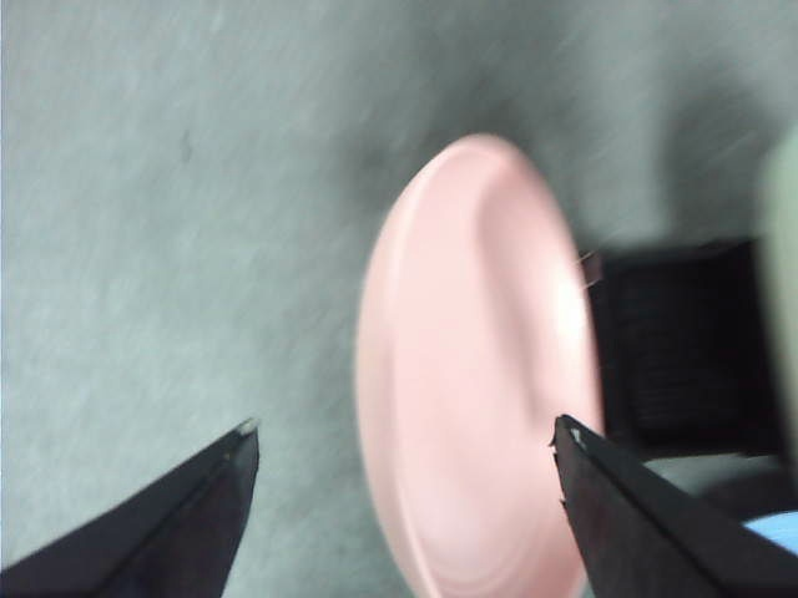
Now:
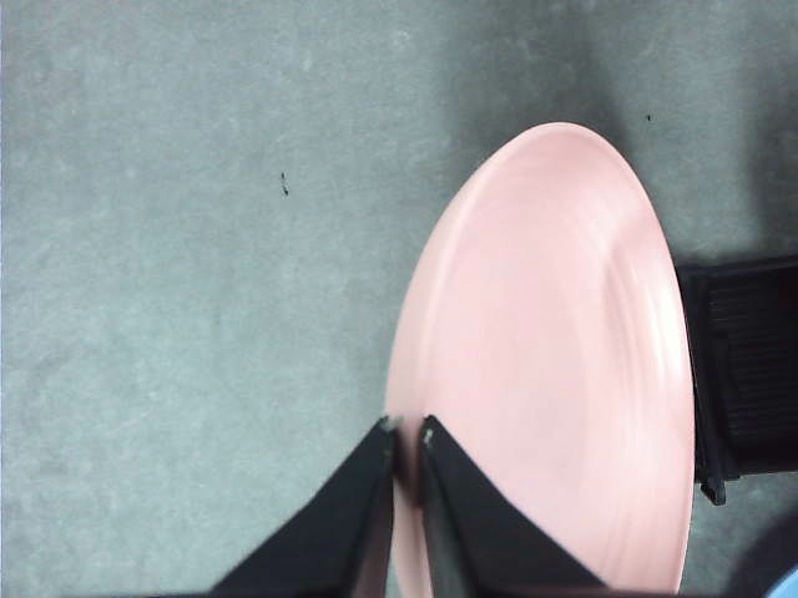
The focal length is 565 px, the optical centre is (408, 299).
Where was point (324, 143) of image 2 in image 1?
[235, 102]
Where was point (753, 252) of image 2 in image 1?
[666, 239]
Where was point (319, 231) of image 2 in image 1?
[226, 197]
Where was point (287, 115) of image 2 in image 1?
[194, 67]
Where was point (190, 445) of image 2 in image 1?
[68, 428]
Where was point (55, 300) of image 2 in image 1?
out of view
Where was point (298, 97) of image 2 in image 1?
[207, 49]
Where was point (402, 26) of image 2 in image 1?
out of view
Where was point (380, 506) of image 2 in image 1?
on the gripper
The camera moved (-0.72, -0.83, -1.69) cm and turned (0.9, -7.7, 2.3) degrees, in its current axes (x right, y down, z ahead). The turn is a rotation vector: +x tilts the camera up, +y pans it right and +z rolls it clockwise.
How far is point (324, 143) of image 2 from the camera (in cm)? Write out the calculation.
Same point in image 1: (235, 102)
Lens distortion: small
Without the rotation = (235, 102) rotated by (-0.9, 7.7, -2.3) degrees = (309, 123)
Disparity in y = 123 - 143 = -20 px
Pixels from centre = 123 - 299 = -176 px
Depth = (focal length * move down - pixels from centre * move ahead) / disparity = (565 * (-0.83) - (-176) * (-1.69)) / (-20) = (-468.95 - 297.44) / (-20) = -766.39 / (-20) = 38.3 cm
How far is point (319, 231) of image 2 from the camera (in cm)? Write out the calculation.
Same point in image 1: (226, 197)
Lens distortion: small
Without the rotation = (226, 197) rotated by (-0.9, 7.7, -2.3) degrees = (304, 215)
Disparity in y = 215 - 231 = -16 px
Pixels from centre = 215 - 299 = -84 px
Depth = (focal length * move down - pixels from centre * move ahead) / disparity = (565 * (-0.83) - (-84) * (-1.69)) / (-16) = (-468.95 - 141.96) / (-16) = -610.91 / (-16) = 38.2 cm
